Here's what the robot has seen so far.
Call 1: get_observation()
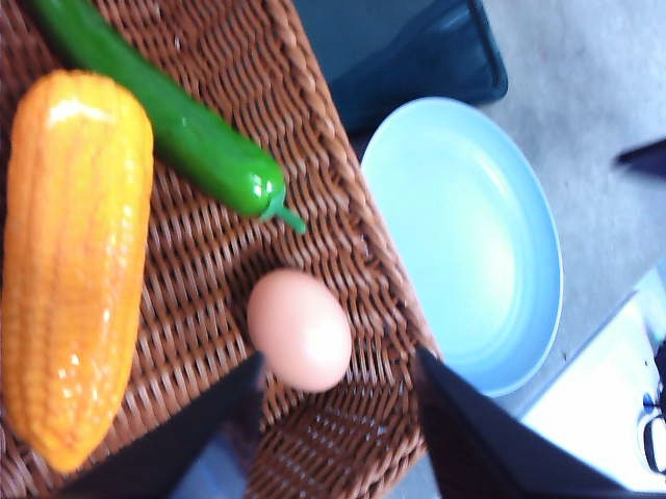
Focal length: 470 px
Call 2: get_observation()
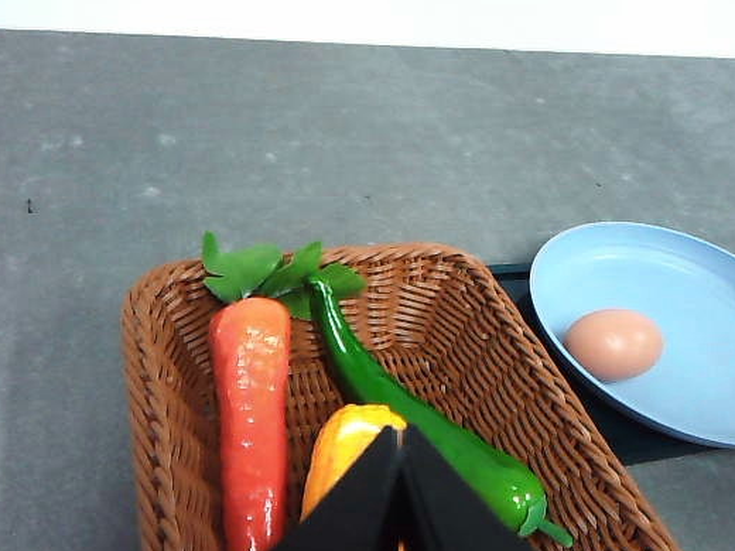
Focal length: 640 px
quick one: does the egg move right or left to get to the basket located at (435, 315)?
Left

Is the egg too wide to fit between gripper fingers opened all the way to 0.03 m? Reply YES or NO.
YES

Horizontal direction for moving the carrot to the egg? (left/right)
Right

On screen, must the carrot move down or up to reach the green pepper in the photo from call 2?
Down

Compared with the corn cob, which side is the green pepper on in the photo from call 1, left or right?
Right

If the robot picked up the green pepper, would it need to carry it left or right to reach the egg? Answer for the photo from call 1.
Right

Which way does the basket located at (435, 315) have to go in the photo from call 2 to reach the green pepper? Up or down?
Down

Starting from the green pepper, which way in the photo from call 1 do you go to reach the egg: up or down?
Down

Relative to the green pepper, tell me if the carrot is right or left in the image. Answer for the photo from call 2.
Left

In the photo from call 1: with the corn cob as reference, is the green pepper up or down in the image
Up

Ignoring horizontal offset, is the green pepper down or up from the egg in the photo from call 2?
Down

